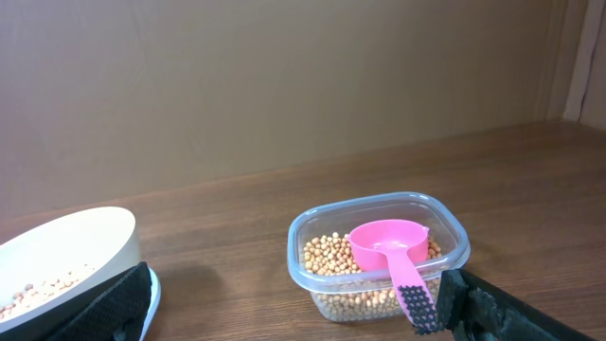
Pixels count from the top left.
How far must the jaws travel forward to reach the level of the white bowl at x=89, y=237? 23.1 centimetres
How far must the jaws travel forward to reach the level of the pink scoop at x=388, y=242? 18.9 centimetres
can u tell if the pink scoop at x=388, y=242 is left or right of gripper right
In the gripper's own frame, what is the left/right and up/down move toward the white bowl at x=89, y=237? left by 26.0 centimetres, then down by 15.9 centimetres
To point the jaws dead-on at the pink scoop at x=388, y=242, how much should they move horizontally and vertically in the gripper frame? right by 9.1 centimetres, then down by 13.0 centimetres
